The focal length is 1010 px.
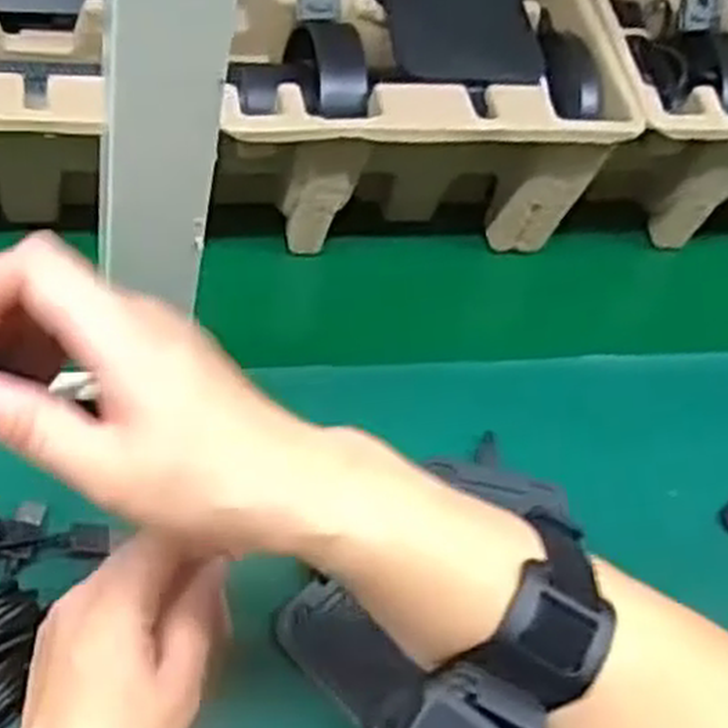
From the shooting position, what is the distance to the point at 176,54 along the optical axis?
1.066 feet

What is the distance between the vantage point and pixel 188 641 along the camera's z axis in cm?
36.7

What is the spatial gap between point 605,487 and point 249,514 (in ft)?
1.014

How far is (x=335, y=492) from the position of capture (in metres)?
0.306

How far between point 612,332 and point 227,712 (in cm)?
37.5

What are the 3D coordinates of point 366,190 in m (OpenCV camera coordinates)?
(-0.002, -0.104, 0.627)

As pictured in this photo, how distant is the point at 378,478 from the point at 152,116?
0.470 ft

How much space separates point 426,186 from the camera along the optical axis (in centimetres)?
61.3

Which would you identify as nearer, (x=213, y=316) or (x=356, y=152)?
(x=356, y=152)

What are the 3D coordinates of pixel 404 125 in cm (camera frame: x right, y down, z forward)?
(1.8, -12.1, 53.3)

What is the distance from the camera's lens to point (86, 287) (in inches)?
11.42

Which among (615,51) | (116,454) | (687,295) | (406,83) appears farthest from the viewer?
(687,295)

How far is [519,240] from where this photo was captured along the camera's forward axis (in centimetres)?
63.4

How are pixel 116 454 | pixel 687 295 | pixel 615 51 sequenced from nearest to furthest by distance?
pixel 116 454 → pixel 615 51 → pixel 687 295

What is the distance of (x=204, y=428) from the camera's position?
0.961 feet

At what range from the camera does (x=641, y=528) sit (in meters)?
0.551

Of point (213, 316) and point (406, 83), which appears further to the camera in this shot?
point (213, 316)

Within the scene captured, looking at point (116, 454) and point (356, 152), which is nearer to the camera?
point (116, 454)

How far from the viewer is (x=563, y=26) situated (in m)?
0.633

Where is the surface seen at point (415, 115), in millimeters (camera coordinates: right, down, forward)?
(23, -125, 535)

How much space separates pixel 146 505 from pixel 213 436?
0.029 metres

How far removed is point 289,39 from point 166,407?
0.364m

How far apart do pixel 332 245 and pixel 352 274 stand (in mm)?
24
